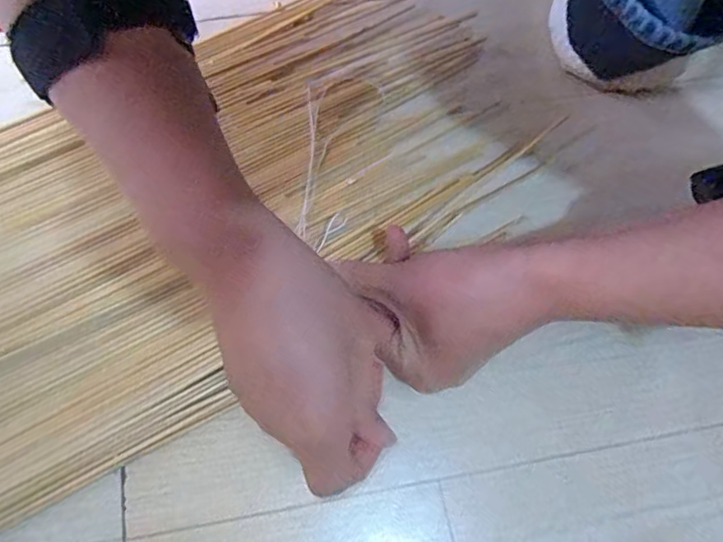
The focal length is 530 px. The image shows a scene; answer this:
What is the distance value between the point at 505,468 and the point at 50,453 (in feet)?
0.85

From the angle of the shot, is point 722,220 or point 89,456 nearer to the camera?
point 722,220

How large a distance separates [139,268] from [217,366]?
0.08 m

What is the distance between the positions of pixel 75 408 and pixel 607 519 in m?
0.31

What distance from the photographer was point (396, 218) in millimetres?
355

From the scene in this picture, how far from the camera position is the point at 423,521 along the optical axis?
317mm

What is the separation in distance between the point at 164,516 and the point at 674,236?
0.967 ft

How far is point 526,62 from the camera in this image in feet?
1.34

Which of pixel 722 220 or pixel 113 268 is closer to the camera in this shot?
pixel 722 220

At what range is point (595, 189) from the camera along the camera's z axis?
1.242 ft

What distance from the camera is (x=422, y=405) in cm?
33.1

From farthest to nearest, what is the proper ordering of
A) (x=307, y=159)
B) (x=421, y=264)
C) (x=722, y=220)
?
1. (x=307, y=159)
2. (x=421, y=264)
3. (x=722, y=220)

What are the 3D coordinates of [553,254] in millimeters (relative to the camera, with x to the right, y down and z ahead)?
(89, -9, 259)

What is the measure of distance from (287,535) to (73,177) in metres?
0.27

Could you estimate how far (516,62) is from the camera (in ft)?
1.34

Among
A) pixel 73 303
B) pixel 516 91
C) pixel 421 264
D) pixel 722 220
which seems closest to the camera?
pixel 722 220

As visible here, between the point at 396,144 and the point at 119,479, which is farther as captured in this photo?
the point at 396,144

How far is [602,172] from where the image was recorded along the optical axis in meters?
0.38

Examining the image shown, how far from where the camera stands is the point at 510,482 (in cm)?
32.4

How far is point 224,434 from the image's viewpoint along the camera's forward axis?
0.31 m

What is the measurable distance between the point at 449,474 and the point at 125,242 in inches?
9.69

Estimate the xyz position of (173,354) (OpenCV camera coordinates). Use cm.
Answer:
(-11.4, 4.9, 31.2)

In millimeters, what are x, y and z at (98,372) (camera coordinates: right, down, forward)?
(-158, 59, 307)
